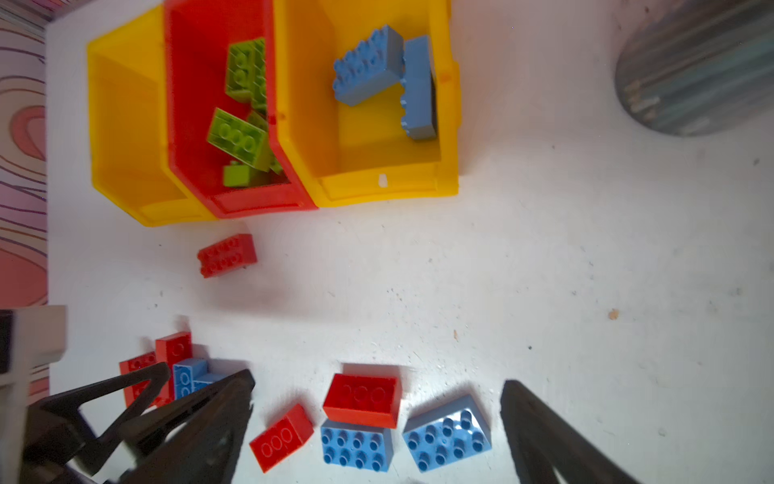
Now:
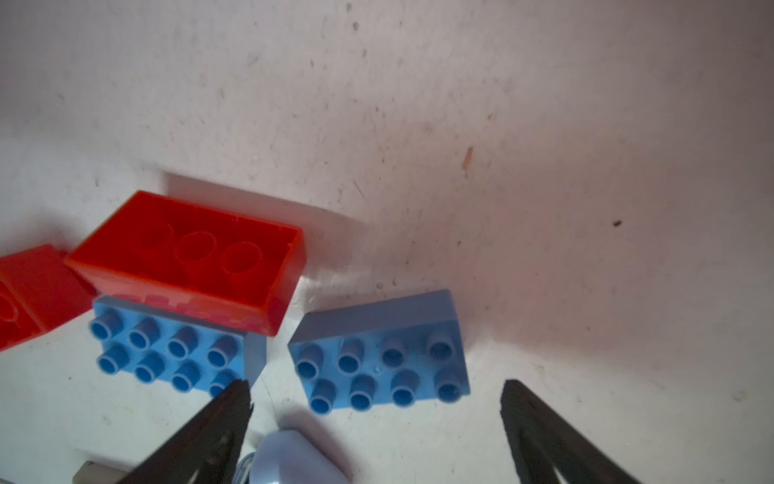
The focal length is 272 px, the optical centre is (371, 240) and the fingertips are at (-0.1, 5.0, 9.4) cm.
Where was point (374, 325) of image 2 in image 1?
[438, 417]
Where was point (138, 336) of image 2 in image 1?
[340, 440]
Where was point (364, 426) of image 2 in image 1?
out of view
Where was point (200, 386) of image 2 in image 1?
[367, 464]
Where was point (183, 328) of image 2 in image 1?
[357, 433]
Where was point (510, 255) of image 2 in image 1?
[490, 371]
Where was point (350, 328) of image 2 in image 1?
[428, 420]
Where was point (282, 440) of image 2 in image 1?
out of view
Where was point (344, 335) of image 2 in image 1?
[425, 424]
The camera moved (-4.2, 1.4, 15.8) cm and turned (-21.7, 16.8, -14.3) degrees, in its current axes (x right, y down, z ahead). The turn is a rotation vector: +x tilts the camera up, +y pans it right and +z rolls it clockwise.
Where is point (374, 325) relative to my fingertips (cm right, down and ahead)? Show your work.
In image 1: (438, 417)
Lens distortion: small, but non-square pixels can throw off triangulation
Depth ≈ 9.9 cm
Right of the camera ≈ 0.1 cm
Down from the camera ≈ 2.9 cm
Offset = (right, down, depth) − fingertips = (0.1, 2.9, 9.9) − (-0.1, 5.0, 9.4) = (0.2, -2.1, 0.5) cm
Would closing now pinch that exact spot? maybe
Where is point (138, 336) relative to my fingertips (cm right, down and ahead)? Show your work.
In image 1: (340, 440)
Lens distortion: small
Without the rotation = (340, 440) rotated by (21.7, -16.8, 14.3) degrees = (233, 301)
Disparity in x = 233 − 138 = 95 px
Pixels from centre = 233 − 371 = -138 px
Depth = (focal length × move right − pixels from centre × move ahead) ÷ disparity = (272 × (-4.2) − (-138) × 15.8) ÷ 95 = (-1142.4 − (-2180.4)) ÷ 95 = 1038 ÷ 95 = 10.9 cm
Right of the camera ≈ -9.3 cm
Down from the camera ≈ 3.6 cm
Offset = (right, down, depth) − fingertips = (-9.3, 3.6, 10.9) − (-0.1, 5.0, 9.4) = (-9.2, -1.4, 1.5) cm
Would closing now pinch that exact spot? no
